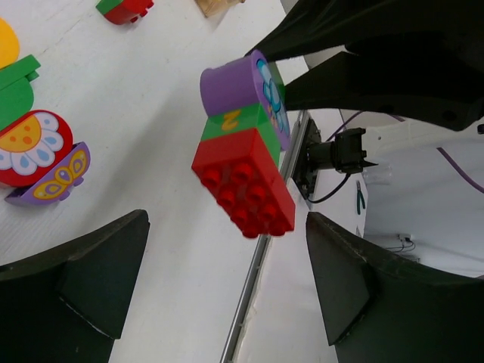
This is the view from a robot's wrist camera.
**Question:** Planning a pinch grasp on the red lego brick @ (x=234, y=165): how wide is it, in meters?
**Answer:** 0.035

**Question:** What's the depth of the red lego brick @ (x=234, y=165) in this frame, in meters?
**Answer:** 0.132

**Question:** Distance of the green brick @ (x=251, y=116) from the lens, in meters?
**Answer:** 0.144

